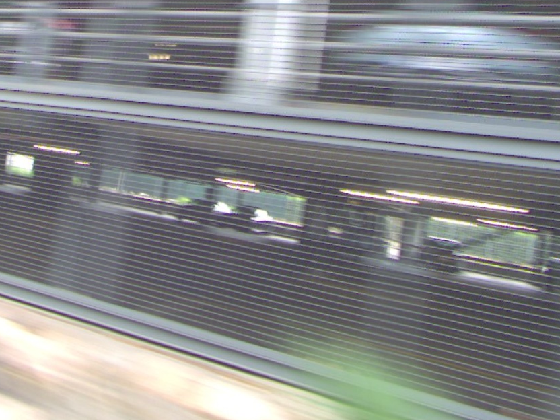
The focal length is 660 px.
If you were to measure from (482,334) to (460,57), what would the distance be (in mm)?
8783

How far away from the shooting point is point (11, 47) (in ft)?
20.1

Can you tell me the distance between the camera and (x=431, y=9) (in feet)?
16.2

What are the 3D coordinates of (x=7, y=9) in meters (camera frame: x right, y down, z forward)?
(-3.30, -2.35, 7.52)

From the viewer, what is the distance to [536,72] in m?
5.83

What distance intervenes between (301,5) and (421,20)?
0.88 meters

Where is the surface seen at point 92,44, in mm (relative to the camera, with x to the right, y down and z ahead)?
(-1725, -1478, 5886)

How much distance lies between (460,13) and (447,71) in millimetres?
1026

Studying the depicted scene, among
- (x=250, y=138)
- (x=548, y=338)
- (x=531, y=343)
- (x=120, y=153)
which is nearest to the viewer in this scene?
(x=250, y=138)

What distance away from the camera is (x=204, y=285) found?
42.4 feet

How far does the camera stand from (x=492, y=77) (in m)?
4.85

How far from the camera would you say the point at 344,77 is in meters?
5.43

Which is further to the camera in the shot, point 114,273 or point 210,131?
point 114,273

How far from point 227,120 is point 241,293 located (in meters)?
7.69

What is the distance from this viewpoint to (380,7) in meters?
5.29

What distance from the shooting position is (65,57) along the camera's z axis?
6.25 m

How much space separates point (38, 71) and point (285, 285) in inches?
378

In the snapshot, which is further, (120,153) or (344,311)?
(344,311)

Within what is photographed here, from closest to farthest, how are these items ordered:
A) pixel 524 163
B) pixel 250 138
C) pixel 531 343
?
pixel 524 163
pixel 250 138
pixel 531 343

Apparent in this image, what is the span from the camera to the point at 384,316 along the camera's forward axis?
1341cm

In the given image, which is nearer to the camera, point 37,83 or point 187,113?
point 187,113

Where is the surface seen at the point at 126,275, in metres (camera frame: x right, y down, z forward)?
(-2.87, 1.19, 12.30)

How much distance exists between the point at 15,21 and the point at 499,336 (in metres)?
10.2
